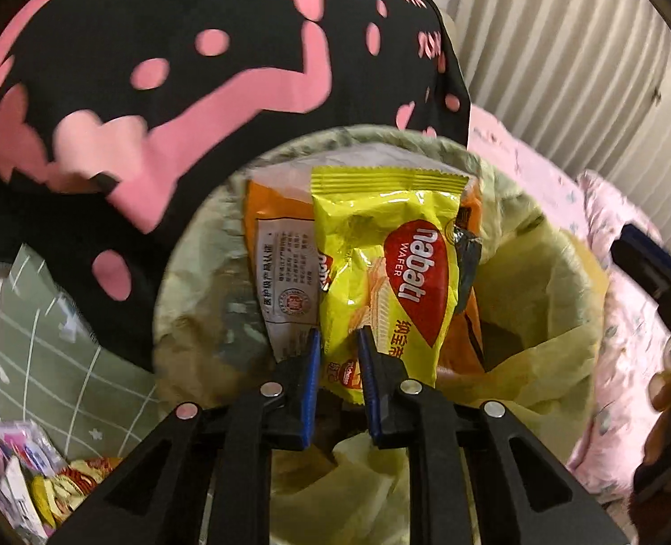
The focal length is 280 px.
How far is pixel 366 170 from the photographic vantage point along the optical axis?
0.095 m

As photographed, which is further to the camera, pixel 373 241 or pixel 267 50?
pixel 267 50

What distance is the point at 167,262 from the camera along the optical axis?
143mm

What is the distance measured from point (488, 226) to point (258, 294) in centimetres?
13.3

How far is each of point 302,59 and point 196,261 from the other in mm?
168

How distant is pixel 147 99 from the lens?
9.4 cm

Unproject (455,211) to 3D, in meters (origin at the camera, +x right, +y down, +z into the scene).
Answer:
(0.051, -0.026, 0.107)

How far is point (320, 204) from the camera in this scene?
0.300 ft

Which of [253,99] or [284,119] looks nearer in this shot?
[253,99]

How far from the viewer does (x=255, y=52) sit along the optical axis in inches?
5.07

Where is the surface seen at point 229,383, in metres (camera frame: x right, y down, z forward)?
(-0.043, 0.045, 0.099)

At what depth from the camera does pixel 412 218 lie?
108mm

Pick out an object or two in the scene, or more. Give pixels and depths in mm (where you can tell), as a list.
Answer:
- orange packet (286, 272): 115 mm
- yellow wrapper (384, 272): 119 mm
- bag (540, 299): 137 mm
- green sheet (50, 343)

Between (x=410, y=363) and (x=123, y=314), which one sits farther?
(x=123, y=314)

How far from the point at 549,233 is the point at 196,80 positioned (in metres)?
0.226

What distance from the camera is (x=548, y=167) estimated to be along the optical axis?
1.048m

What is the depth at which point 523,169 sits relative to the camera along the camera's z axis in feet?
3.148

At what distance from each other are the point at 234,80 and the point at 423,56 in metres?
0.492
